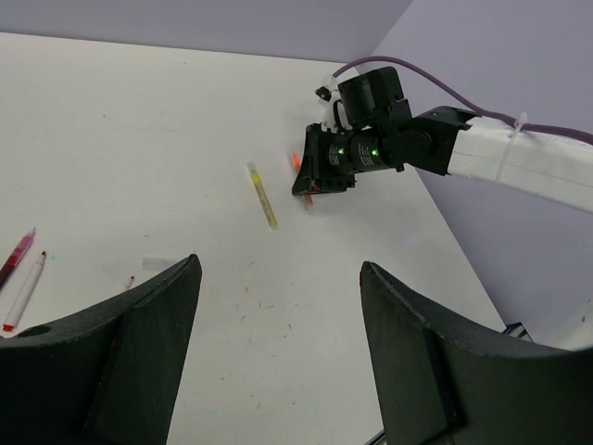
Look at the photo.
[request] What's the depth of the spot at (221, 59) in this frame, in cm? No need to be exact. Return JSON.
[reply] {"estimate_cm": 68}
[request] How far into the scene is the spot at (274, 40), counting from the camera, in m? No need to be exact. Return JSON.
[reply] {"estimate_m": 0.73}
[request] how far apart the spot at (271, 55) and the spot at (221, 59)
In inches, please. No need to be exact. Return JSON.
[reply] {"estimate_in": 5}
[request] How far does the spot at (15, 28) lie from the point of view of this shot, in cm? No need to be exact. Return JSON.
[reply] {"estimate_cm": 50}
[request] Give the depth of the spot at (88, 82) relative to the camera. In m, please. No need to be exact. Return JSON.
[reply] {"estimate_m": 0.52}
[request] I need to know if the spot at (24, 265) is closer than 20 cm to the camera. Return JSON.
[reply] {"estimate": false}
